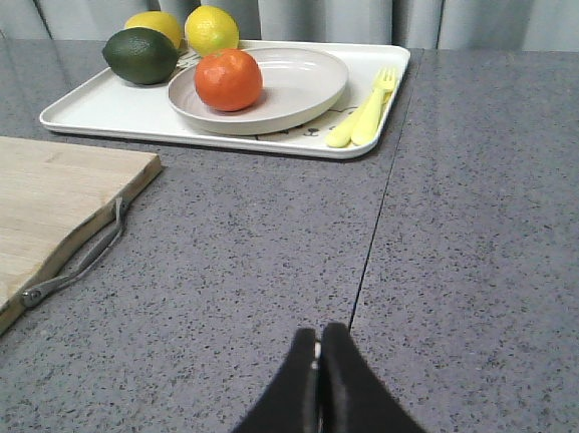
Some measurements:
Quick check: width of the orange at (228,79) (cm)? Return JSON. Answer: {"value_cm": 6.8}
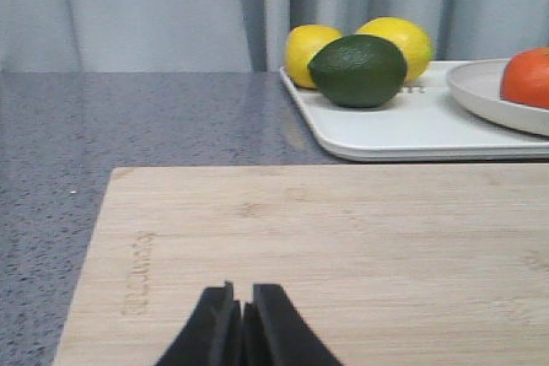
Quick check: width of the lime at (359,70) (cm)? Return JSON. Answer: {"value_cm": 8.3}
